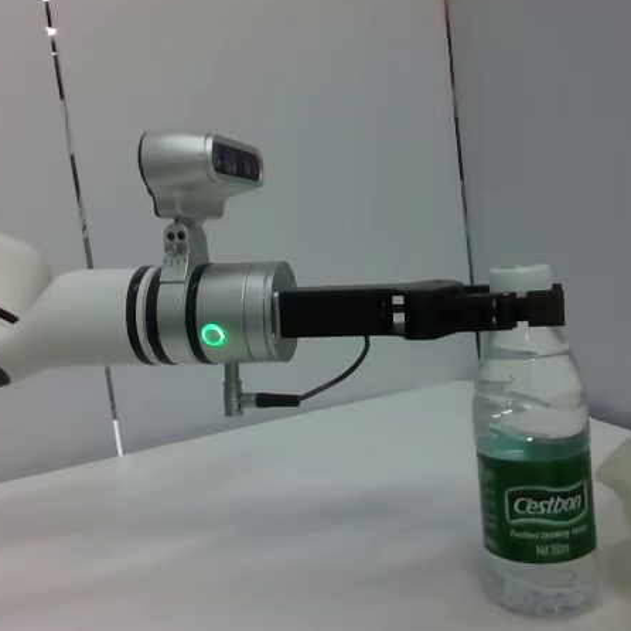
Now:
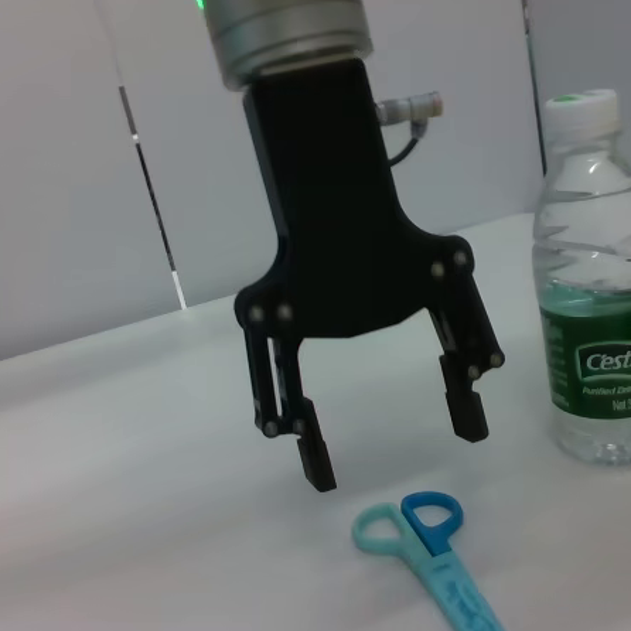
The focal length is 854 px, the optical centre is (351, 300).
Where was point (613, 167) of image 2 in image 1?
[548, 334]
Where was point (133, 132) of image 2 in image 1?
hidden
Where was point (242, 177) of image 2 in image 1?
hidden
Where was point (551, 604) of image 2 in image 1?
out of view
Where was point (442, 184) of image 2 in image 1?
[387, 343]
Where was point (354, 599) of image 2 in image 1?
out of view
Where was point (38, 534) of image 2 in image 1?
out of view
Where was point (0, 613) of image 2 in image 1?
out of view
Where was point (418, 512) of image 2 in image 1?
out of view
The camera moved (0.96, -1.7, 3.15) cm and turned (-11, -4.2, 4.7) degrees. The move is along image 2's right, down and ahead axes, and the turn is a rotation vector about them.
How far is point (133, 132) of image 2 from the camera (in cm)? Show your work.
In image 1: hidden, so can't triangulate
Depth by eye ≈ 78.7 cm
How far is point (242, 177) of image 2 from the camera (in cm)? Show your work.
In image 1: hidden, so can't triangulate
Depth by eye ≈ 82.4 cm
